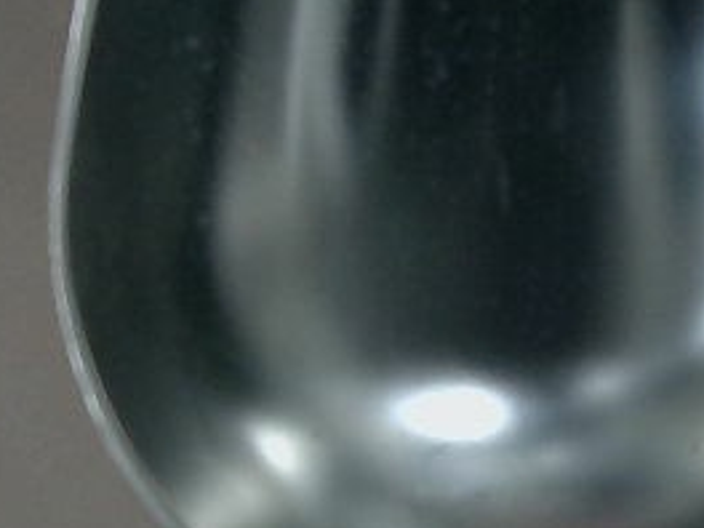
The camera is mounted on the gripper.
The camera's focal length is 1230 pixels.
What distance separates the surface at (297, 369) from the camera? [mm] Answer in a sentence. The camera is separated from the surface at (297, 369) by 150mm.
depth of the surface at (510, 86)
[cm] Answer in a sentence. Along the camera's viewing axis, the surface at (510, 86) is 15.6cm out.
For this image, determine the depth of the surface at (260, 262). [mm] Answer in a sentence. Relative to the camera, the surface at (260, 262) sits at a depth of 156mm.
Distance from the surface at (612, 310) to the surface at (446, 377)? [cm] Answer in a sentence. The actual distance between the surface at (446, 377) and the surface at (612, 310) is close to 2.2cm.
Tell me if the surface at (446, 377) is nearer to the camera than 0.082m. no
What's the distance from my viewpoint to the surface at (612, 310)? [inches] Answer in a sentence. The distance between the lens and the surface at (612, 310) is 5.8in.
